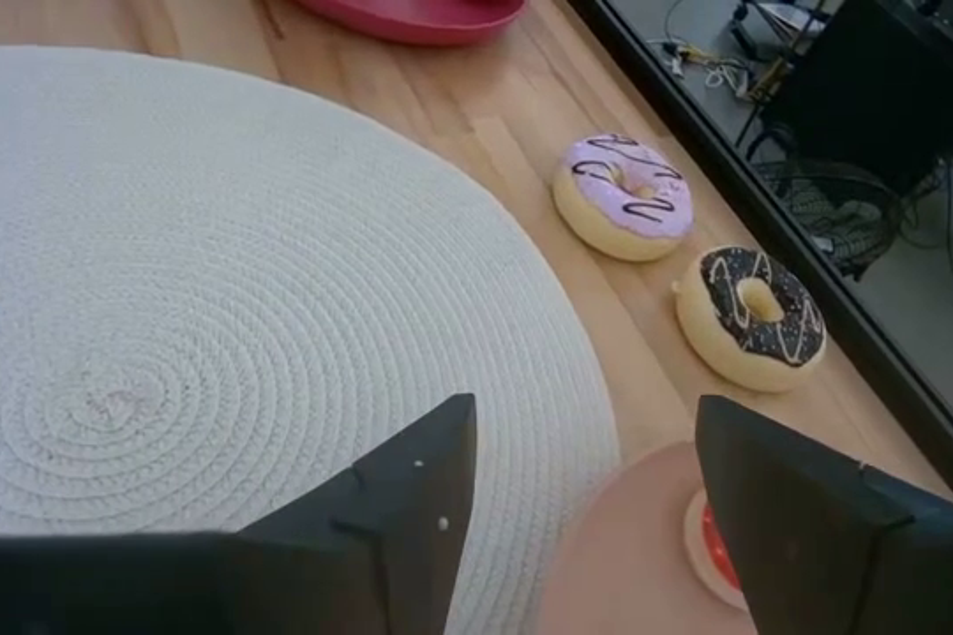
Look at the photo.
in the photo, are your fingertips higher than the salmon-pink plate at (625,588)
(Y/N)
Y
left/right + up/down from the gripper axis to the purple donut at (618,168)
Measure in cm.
Right 3.1 cm, up 2.4 cm
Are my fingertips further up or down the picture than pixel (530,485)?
Up
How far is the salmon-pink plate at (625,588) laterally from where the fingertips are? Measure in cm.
Right 2.0 cm
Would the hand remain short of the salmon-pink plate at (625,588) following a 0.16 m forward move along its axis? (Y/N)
N
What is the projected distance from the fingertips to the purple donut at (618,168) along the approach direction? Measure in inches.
~9.2 in
